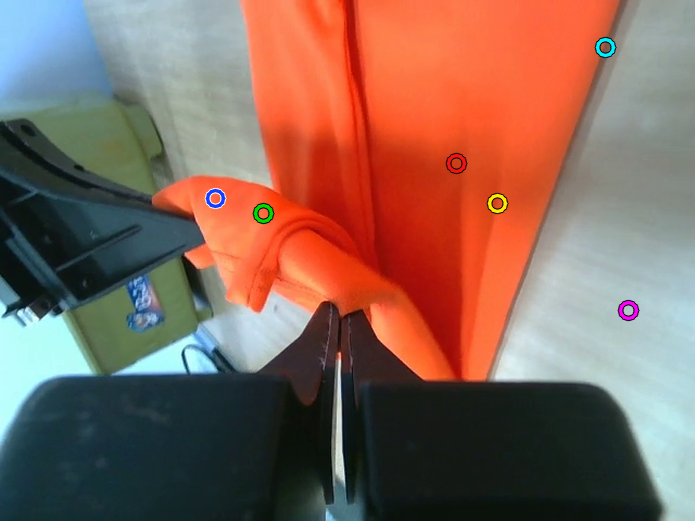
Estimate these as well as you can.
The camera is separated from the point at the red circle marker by 18 cm.
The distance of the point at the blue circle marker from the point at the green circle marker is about 4 cm.
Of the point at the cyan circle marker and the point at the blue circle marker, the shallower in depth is the point at the cyan circle marker.
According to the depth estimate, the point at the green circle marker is 19 cm from the camera.
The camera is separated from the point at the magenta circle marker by 15 cm.
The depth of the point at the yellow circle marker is 17 cm.
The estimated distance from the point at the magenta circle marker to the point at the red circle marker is 9 cm.
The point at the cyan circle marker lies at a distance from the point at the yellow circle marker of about 6 cm.
